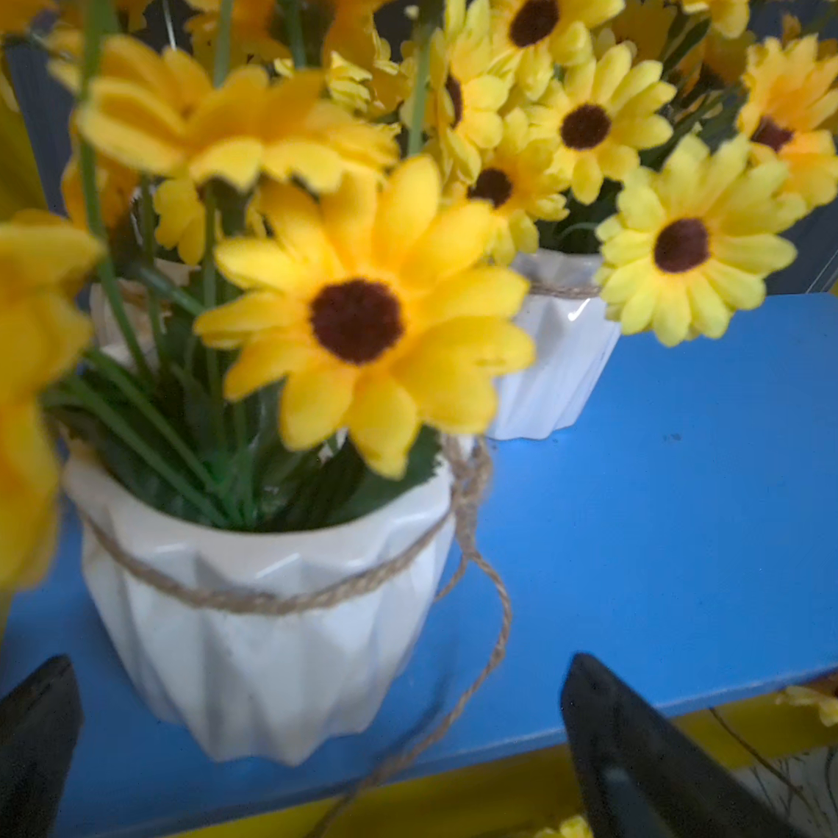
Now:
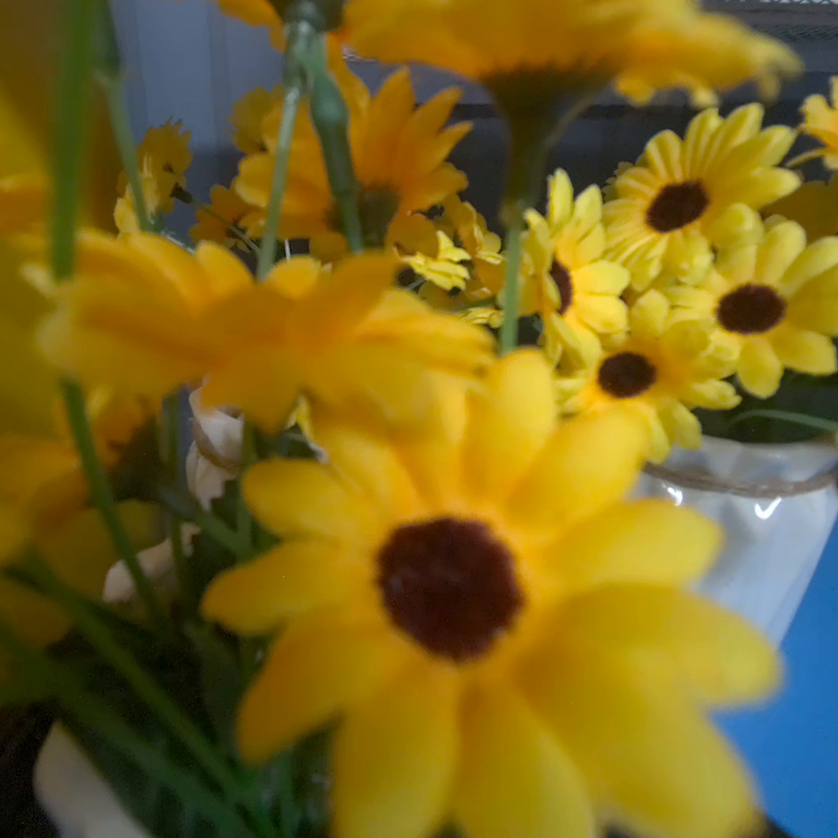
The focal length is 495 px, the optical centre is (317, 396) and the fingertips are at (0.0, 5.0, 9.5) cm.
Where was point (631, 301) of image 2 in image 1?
[503, 118]
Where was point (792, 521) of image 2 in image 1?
[593, 318]
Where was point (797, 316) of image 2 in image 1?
[617, 132]
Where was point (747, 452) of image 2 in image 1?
[567, 261]
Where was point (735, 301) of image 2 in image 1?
[575, 119]
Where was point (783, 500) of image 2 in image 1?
[589, 301]
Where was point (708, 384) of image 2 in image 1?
[548, 199]
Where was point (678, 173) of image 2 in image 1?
out of view
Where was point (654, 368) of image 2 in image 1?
[511, 184]
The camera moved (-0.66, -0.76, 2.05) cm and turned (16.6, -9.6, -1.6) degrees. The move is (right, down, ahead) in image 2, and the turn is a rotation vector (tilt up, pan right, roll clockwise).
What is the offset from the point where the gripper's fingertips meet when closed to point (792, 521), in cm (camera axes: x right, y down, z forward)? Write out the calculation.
Same point in image 1: (593, 318)
Lens distortion: small
Corrected for the turn = (593, 318) rotated by (-16.6, 9.6, 1.6) degrees = (714, 472)
Shift in x = 714 - 792 = -78 px
Pixels from centre = 714 - 317 = 397 px
Depth = (focal length * move right - pixels from centre * move ahead) / shift = (495 * (-0.66) - 397 * 2.05) / (-78) = (-326.7 - 813.85) / (-78) = -1140.55 / (-78) = 14.6 cm
Right of the camera ~ 14.1 cm
Down from the camera ~ 3.5 cm
From the fingertips = (right, down, depth) - fingertips = (14.1, 3.5, 14.6) - (0.0, 5.0, 9.5) = (14.1, -1.5, 5.1) cm
Between the fingers? no
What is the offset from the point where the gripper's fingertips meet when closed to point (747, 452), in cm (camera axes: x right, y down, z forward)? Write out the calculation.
Same point in image 1: (567, 261)
Lens distortion: small
Corrected for the turn = (567, 261) rotated by (-16.6, 9.6, 1.6) degrees = (672, 410)
Shift in x = 672 - 747 = -75 px
Pixels from centre = 672 - 317 = 355 px
Depth = (focal length * move right - pixels from centre * move ahead) / shift = (495 * (-0.66) - 355 * 2.05) / (-75) = (-326.7 - 727.75) / (-75) = -1054.45 / (-75) = 14.1 cm
Right of the camera = (x - centre x) * depth / focal length = (747 - 317) * 14.1 / 495 = 12.2 cm
Down from the camera = (y - centre y) * depth / focal length = (452 - 396) * 14.1 / 495 = 1.6 cm
From the fingertips = (right, down, depth) - fingertips = (12.2, 1.6, 14.1) - (0.0, 5.0, 9.5) = (12.2, -3.4, 4.6) cm
Between the fingers? no
